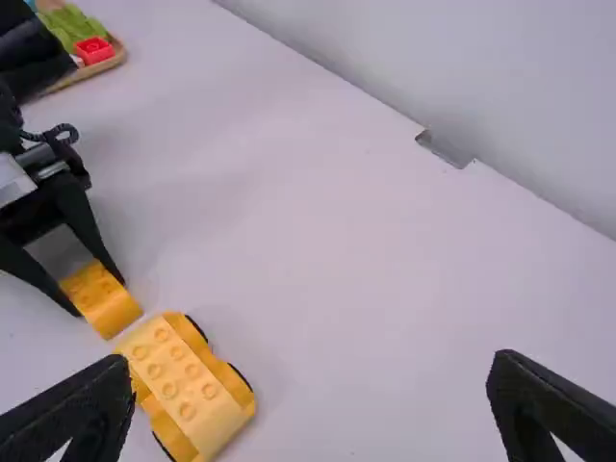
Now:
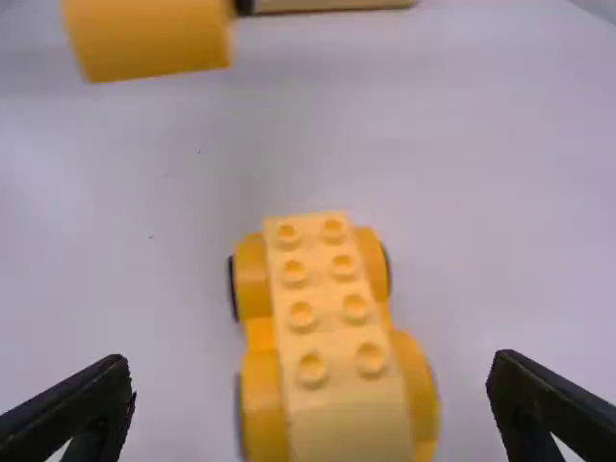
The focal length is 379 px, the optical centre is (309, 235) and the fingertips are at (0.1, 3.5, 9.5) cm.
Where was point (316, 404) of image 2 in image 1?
[195, 424]
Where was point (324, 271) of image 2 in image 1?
[168, 360]
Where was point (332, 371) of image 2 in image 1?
[195, 406]
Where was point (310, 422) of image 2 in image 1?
[196, 433]
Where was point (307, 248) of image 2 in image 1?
[154, 352]
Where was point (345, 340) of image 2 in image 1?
[194, 388]
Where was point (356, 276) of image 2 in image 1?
[185, 354]
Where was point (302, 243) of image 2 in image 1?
[150, 351]
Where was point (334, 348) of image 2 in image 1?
[191, 395]
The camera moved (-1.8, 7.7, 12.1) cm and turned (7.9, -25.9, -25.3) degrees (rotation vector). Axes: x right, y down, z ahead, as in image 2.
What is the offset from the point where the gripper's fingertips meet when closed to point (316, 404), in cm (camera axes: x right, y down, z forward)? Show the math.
Match in image 1: (195, 424)
Lens distortion: small
With the camera's turn undone = (195, 424) rotated by (-7.9, 25.9, 25.3) degrees = (282, 444)
Shift in y = 444 − 404 = 40 px
Pixels from centre = 444 − 235 = 209 px
Depth = (focal length × move down − pixels from centre × move ahead) / shift = (379 × 7.7 − 209 × 12.1) / 40 = (2918.3 − 2528.9) / 40 = 389.4 / 40 = 9.7 cm
Right of the camera = (x − centre x) × depth / focal length = (316 − 309) × 9.7 / 379 = 0.2 cm
Down from the camera = (y − centre y) × depth / focal length = (404 − 235) × 9.7 / 379 = 4.3 cm
Offset = (right, down, depth) − fingertips = (0.2, 4.3, 9.7) − (0.1, 3.5, 9.5) = (0.1, 0.8, 0.2) cm
Between the fingers? yes
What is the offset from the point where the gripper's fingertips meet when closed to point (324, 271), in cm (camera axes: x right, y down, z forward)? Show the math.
Match in image 1: (168, 360)
Lens distortion: small
With the camera's turn undone = (168, 360) rotated by (-7.9, 25.9, 25.3) degrees = (289, 372)
Shift in y = 372 − 271 = 101 px
Pixels from centre = 372 − 235 = 137 px
Depth = (focal length × move down − pixels from centre × move ahead) / shift = (379 × 7.7 − 137 × 12.1) / 101 = (2918.3 − 1657.7) / 101 = 1260.6 / 101 = 12.5 cm
Right of the camera = (x − centre x) × depth / focal length = (324 − 309) × 12.5 / 379 = 0.5 cm
Down from the camera = (y − centre y) × depth / focal length = (271 − 235) × 12.5 / 379 = 1.2 cm
Offset = (right, down, depth) − fingertips = (0.5, 1.2, 12.5) − (0.1, 3.5, 9.5) = (0.4, -2.3, 3.0) cm
Between the fingers? no
